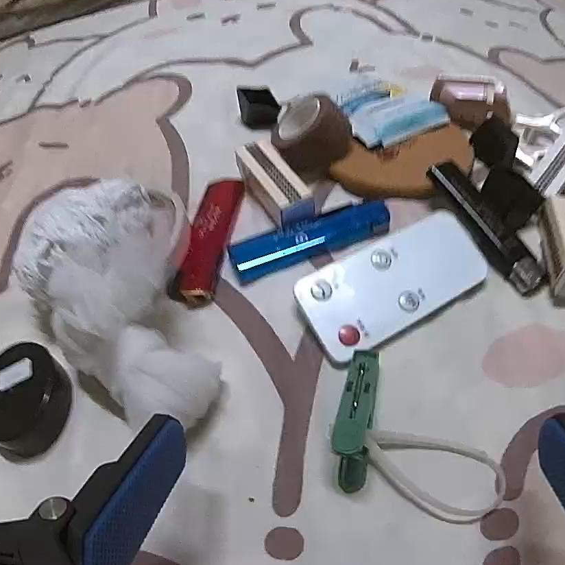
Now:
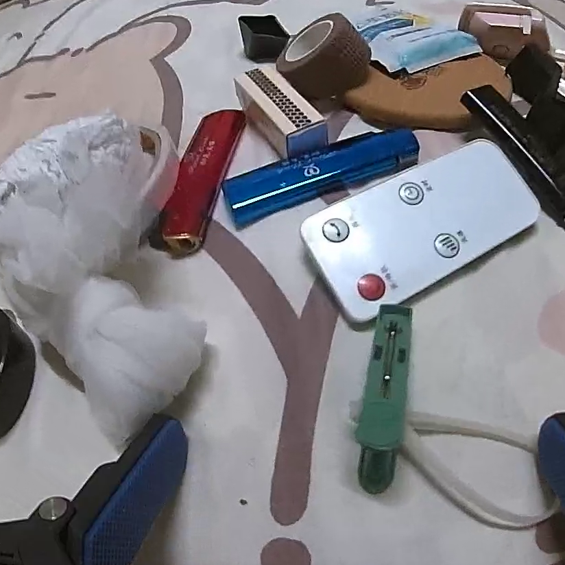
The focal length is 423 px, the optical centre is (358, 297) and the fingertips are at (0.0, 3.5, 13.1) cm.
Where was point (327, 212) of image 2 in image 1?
[314, 275]
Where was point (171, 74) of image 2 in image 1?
[175, 136]
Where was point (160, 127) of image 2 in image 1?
[172, 193]
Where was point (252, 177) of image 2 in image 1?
[253, 243]
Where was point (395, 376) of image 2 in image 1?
[362, 403]
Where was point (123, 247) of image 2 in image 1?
[153, 301]
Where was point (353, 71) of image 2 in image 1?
[336, 148]
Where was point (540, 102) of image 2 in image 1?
[495, 172]
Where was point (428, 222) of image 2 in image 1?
[395, 283]
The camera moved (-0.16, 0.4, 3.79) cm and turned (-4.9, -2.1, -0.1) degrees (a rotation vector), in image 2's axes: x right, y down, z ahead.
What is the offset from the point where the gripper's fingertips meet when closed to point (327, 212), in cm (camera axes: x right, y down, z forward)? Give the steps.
Same point in image 1: (314, 275)
Lens distortion: small
Corrected for the turn = (314, 275) rotated by (4.9, 2.1, 0.1) degrees = (329, 239)
Disparity in y = 239 - 212 = 27 px
Pixels from centre = 239 - 297 = -58 px
Depth = (focal length × move down - pixels from centre × move ahead) / disparity = (423 × 0.4 - (-58) × 3.79) / 27 = (169.2 - (-219.82)) / 27 = 389.02 / 27 = 14.4 cm
Right of the camera = (x - centre x) × depth / focal length = (327 - 358) × 14.4 / 423 = -1.1 cm
Down from the camera = (y - centre y) × depth / focal length = (212 - 297) × 14.4 / 423 = -2.9 cm
Offset = (right, down, depth) - fingertips = (-1.1, -2.9, 14.4) - (0.0, 3.5, 13.1) = (-1.1, -6.4, 1.3) cm
Would the fingertips close on that exact spot? no
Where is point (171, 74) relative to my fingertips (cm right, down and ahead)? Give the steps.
Same point in image 1: (175, 136)
Lens distortion: too large to triangulate
Depth by eye ≈ 21.9 cm
Right of the camera ≈ -11.7 cm
Down from the camera ≈ -14.0 cm
Offset = (right, down, depth) - fingertips = (-11.7, -14.0, 21.9) - (0.0, 3.5, 13.1) = (-11.7, -17.5, 8.8) cm
Would the fingertips close on that exact spot? no
